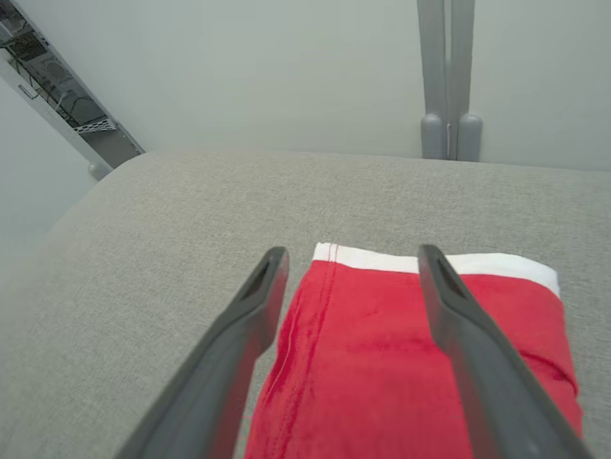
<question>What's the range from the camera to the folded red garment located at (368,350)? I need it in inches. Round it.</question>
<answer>7 inches.</answer>
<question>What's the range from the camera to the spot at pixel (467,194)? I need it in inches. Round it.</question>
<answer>11 inches.</answer>
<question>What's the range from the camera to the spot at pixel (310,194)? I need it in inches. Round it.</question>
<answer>14 inches.</answer>
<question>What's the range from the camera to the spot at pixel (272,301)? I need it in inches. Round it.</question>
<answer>4 inches.</answer>
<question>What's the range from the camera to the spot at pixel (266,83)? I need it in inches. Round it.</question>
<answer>27 inches.</answer>
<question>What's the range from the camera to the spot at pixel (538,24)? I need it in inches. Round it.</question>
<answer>16 inches.</answer>
